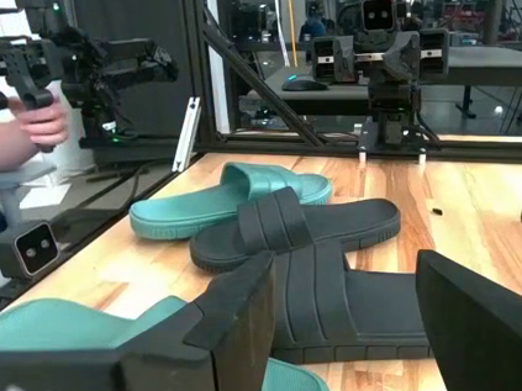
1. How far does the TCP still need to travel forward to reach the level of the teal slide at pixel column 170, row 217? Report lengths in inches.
12.7
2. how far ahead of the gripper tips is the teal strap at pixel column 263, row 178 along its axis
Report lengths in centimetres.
38.2
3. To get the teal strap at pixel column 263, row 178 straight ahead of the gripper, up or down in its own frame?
down
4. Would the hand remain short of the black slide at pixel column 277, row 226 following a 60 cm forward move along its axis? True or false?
false
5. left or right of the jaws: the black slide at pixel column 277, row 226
left
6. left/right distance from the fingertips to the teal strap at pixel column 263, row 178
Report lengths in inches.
left 2.9
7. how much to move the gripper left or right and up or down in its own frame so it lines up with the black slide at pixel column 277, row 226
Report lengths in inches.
left 1.9, down 4.5
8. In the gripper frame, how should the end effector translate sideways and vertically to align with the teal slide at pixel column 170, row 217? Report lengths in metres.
left 0.174, down 0.126
